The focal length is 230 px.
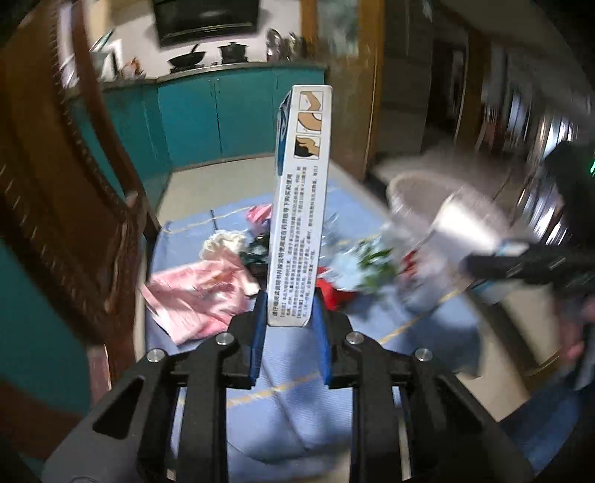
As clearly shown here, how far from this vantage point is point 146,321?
23.9cm

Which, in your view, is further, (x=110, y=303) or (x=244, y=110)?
(x=244, y=110)

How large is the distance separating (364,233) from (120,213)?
386 mm

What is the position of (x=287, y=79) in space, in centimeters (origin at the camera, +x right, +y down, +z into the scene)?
(-1.3, -122.5, 143.3)

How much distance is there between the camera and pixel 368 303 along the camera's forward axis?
0.275 m

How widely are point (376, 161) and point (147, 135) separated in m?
1.798

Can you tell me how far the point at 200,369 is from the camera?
6.1 cm

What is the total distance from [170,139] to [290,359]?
70.22 inches

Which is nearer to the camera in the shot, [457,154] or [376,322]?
[376,322]

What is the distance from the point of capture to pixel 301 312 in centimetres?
11.2

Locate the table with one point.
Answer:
[372, 334]

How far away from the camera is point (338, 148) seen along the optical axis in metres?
1.670

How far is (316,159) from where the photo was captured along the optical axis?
0.335 feet

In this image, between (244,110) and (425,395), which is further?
(244,110)

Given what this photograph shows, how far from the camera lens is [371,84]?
1.114 metres

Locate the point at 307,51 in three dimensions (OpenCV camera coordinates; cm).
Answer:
(16.8, -169.1, 152.3)

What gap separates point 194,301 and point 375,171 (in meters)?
1.753

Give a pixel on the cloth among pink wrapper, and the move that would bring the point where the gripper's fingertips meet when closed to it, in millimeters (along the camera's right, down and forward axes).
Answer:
(197, 297), offset (-104, 31, 109)

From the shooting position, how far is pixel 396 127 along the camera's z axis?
170.6 centimetres
